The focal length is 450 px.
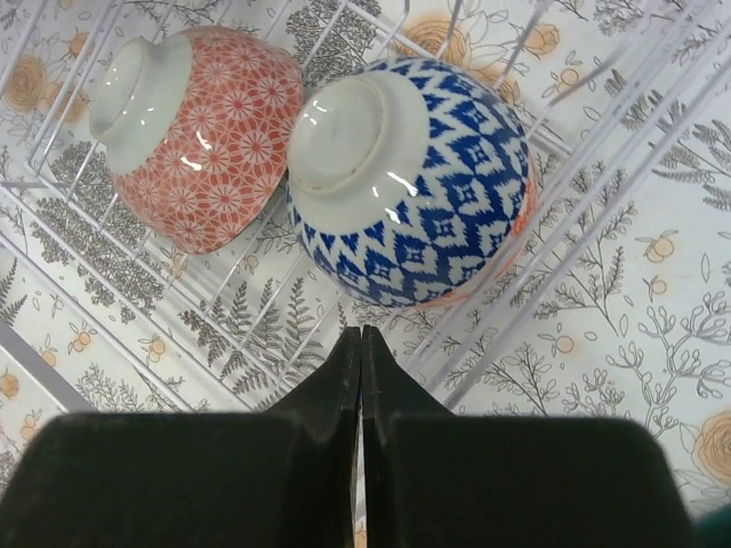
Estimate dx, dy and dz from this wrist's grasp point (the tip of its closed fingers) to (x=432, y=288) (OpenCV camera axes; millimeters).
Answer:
(28, -15, 30)

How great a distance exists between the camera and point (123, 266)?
0.304 meters

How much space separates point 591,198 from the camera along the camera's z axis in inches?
9.14

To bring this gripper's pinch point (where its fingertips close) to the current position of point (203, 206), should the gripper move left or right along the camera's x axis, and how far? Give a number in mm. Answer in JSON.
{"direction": "left", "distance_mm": 69}

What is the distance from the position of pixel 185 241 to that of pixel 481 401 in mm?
178

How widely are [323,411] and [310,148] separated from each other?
124 mm

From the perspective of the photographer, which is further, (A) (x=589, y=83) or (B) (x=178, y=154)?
(A) (x=589, y=83)

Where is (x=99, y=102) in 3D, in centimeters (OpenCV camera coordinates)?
(-11.8, -7.8, 19.6)

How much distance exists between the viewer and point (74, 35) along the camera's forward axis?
30.4 cm

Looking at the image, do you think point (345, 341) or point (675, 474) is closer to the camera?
point (345, 341)

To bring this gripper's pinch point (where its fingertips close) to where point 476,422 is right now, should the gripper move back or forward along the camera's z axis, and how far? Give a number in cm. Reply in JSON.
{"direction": "back", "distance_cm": 11.5}

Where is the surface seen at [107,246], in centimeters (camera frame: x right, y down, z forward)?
(-17.7, -2.3, 30.6)

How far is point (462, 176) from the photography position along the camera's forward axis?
0.530 feet

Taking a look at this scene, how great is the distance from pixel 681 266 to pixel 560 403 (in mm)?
93

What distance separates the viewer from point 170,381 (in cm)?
29.9

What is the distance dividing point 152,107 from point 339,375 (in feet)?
0.482

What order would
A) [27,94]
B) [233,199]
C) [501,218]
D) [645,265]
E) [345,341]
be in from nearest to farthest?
[345,341] < [501,218] < [233,199] < [645,265] < [27,94]

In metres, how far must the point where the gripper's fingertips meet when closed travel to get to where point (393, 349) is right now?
0.117

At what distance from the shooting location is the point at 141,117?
0.183 meters

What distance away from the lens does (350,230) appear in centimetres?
17.3

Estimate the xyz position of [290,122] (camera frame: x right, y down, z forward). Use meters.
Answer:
(-0.033, -0.069, 0.197)

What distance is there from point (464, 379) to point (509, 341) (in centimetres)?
3.3

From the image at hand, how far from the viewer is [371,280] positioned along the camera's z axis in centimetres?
18.1

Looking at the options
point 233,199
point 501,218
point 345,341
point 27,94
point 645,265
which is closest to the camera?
point 345,341

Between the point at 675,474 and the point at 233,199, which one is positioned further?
the point at 675,474

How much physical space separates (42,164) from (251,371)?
0.700ft

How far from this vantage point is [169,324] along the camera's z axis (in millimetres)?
297
